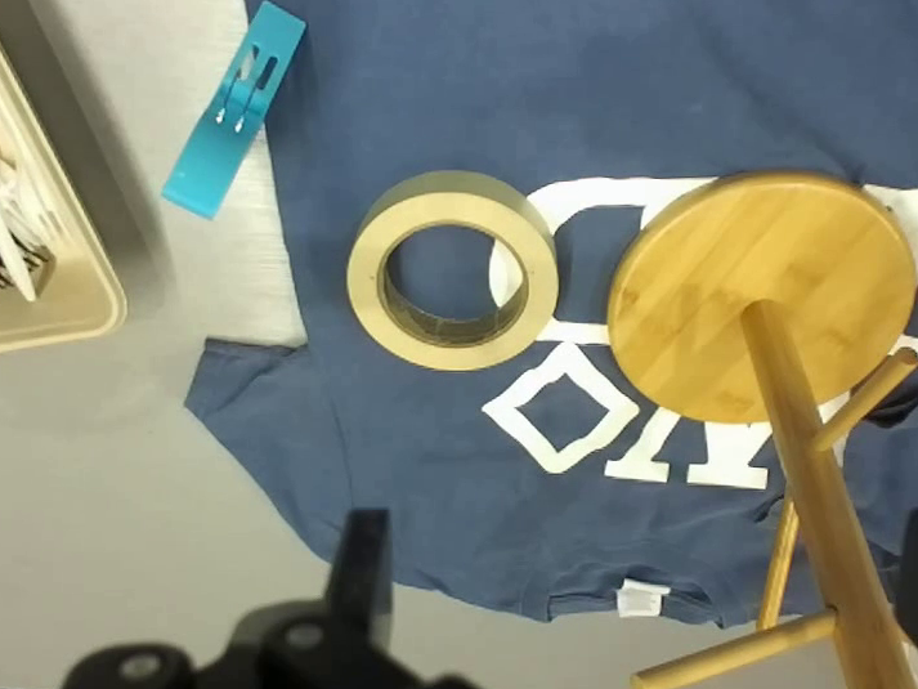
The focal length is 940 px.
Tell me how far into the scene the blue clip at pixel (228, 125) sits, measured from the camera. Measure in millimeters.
approx. 395 mm

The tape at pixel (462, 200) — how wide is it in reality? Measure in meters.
approx. 0.112 m

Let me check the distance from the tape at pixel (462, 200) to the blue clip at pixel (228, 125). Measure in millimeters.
approx. 126 mm

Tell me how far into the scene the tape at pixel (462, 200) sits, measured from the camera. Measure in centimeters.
approx. 47.3 cm

